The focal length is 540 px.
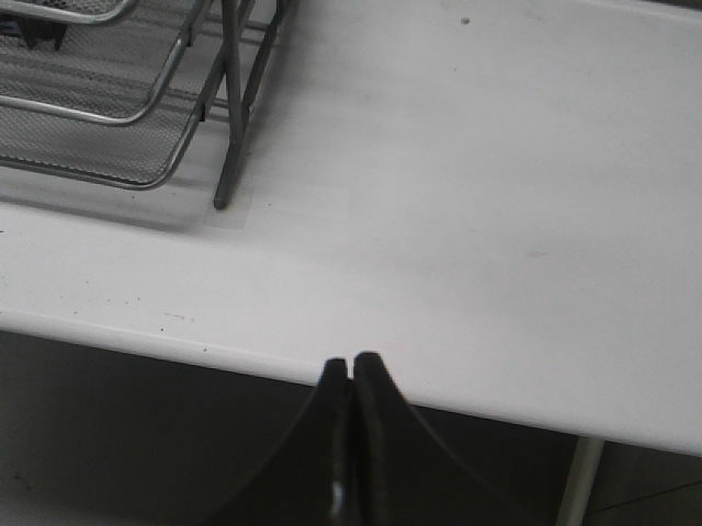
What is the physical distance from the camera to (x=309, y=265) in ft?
1.288

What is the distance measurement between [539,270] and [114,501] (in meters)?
0.906

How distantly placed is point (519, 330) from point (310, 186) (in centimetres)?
19.0

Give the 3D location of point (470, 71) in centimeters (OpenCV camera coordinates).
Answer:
(11.7, -17.0, 51.7)

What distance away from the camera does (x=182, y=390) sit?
1081 millimetres

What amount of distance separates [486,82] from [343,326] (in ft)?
0.937

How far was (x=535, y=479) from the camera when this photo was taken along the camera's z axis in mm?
1032

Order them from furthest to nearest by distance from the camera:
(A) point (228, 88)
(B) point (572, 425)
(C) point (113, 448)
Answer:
(C) point (113, 448) → (A) point (228, 88) → (B) point (572, 425)

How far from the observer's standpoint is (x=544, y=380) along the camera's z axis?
36.3cm

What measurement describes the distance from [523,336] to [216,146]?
0.279 m

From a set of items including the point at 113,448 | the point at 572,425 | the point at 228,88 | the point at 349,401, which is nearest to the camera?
the point at 349,401

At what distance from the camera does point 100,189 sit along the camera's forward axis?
411 mm

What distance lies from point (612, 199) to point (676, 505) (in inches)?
16.85

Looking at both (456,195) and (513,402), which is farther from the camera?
(456,195)

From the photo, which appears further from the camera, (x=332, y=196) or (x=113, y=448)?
(x=113, y=448)

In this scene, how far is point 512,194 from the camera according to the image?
443mm

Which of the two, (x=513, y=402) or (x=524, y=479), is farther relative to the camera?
(x=524, y=479)

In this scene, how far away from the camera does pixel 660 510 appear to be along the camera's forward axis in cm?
67.1

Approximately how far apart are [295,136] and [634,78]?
0.340 meters

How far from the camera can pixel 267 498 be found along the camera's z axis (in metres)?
0.066

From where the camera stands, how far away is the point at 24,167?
0.360m

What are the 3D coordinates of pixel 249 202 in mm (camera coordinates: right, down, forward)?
(-76, -37, 417)

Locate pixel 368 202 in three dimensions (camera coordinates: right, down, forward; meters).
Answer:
(0.016, -0.038, 0.427)
